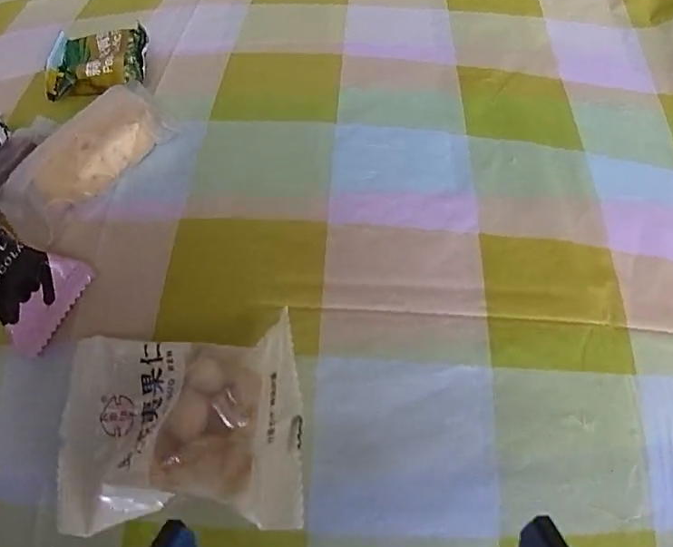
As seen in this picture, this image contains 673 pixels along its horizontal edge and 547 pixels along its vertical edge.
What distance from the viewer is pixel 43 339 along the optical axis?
0.177 m

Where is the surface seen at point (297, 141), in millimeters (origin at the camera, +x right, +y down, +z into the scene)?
(-17, -57, 235)

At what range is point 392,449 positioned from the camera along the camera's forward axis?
16.3 centimetres

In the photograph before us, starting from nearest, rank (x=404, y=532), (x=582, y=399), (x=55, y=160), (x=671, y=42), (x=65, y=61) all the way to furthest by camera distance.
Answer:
(x=404, y=532) → (x=582, y=399) → (x=55, y=160) → (x=65, y=61) → (x=671, y=42)

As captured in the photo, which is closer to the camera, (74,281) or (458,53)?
(74,281)

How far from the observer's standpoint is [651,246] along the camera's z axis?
0.212m

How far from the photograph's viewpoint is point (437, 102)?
0.254m

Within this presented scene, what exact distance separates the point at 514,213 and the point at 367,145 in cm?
6.7

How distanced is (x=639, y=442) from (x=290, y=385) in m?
0.121

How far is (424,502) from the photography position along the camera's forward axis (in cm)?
15.4

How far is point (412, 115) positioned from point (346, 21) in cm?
8.8

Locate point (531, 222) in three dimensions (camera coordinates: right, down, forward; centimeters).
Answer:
(7.8, -2.2, 21.5)

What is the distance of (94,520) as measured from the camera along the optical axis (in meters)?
0.148

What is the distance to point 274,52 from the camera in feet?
0.900

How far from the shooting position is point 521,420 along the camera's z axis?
169 millimetres

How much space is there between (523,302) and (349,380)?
0.070 m

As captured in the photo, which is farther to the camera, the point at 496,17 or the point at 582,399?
the point at 496,17

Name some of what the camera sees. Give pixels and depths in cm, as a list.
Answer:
- pale yellow cake [95,158]: 20.7 cm
